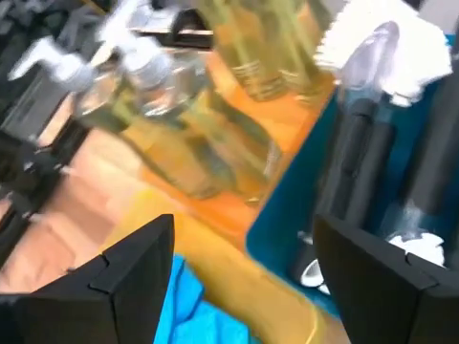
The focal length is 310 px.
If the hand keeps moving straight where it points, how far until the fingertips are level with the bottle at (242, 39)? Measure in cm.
27.7

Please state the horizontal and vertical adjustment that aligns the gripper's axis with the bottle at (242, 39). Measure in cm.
right: 1.7; up: 7.3

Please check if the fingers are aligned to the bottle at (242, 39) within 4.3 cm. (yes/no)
no

